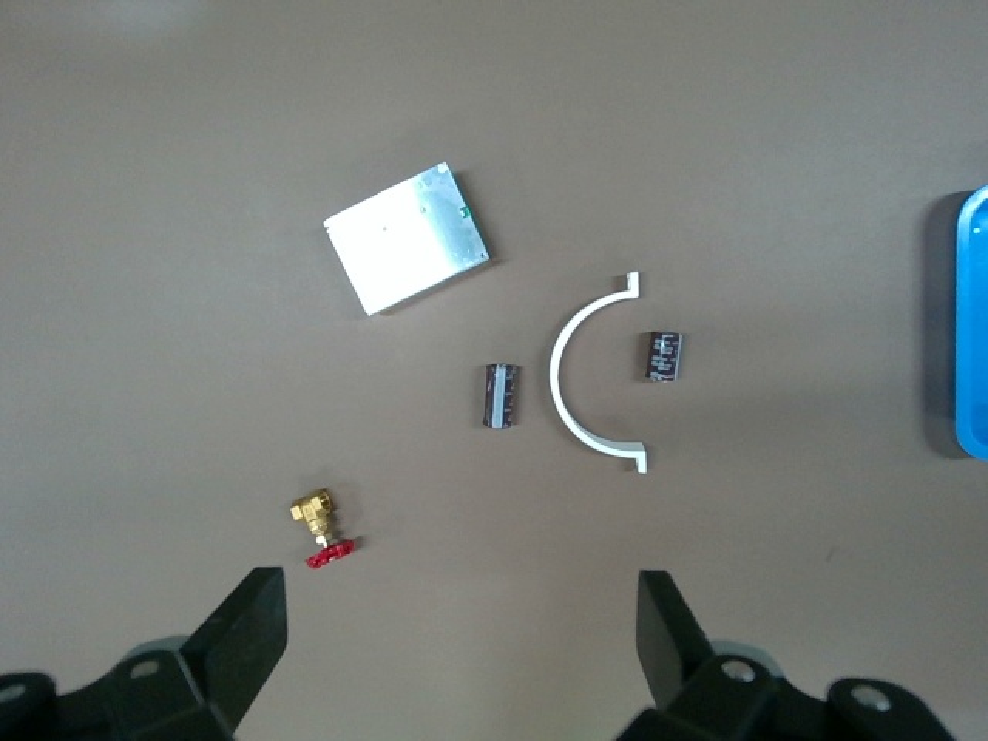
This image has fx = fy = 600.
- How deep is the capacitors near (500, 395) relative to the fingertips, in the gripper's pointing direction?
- 427 mm.
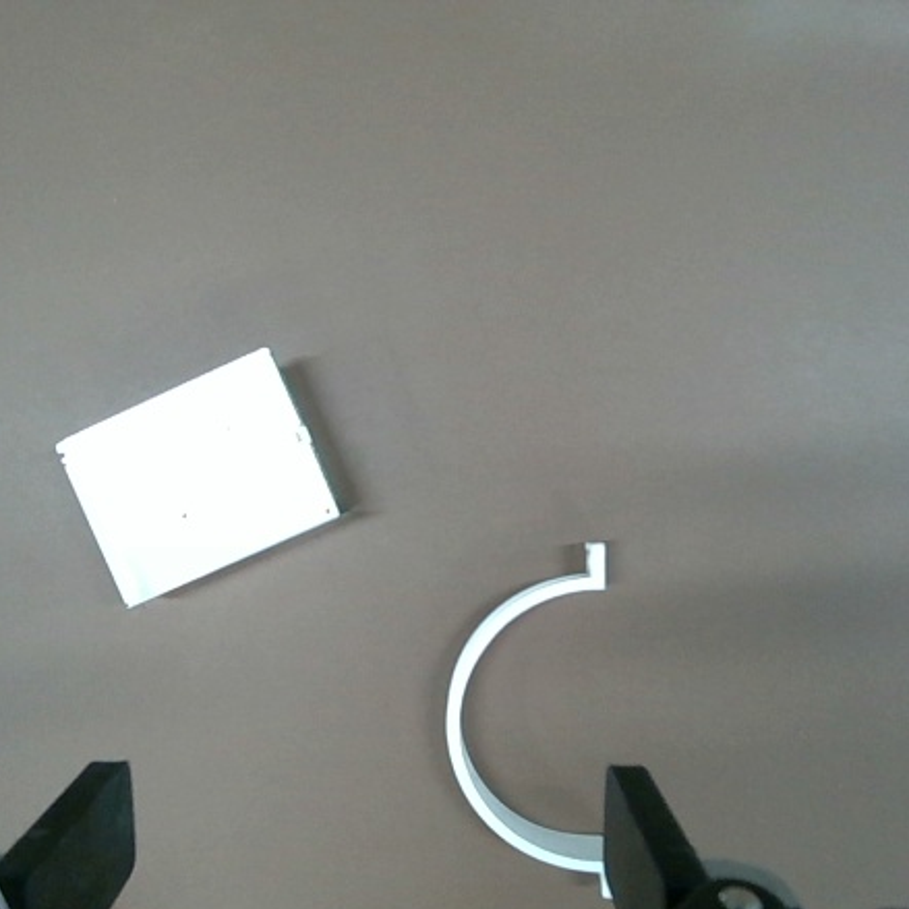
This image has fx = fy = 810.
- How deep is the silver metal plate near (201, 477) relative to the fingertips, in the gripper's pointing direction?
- 274 mm.
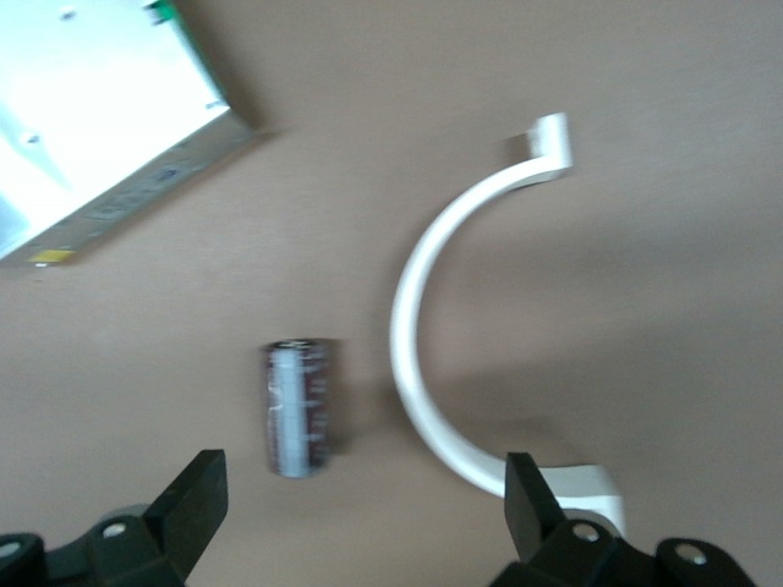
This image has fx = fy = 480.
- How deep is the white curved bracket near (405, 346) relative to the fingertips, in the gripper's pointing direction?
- 57 mm.
